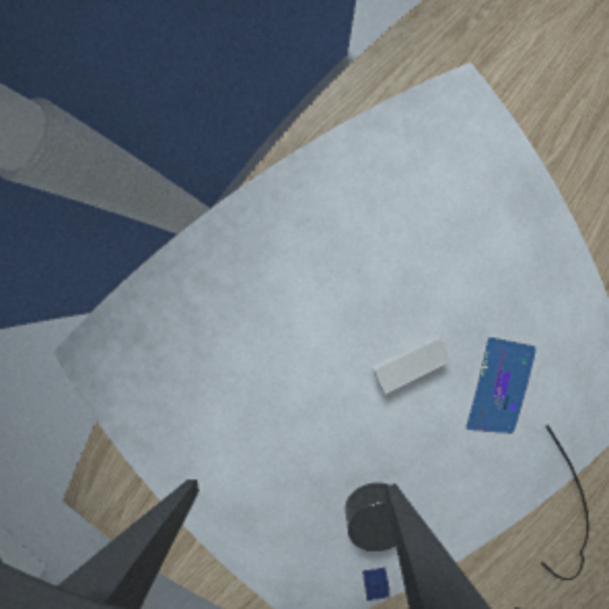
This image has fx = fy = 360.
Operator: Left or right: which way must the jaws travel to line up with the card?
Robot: Right
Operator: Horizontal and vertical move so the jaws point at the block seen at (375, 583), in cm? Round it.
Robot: Right 6 cm, then down 22 cm
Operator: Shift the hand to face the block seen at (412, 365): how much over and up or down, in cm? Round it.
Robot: Right 8 cm, then up 0 cm
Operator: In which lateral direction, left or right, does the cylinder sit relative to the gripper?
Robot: Right
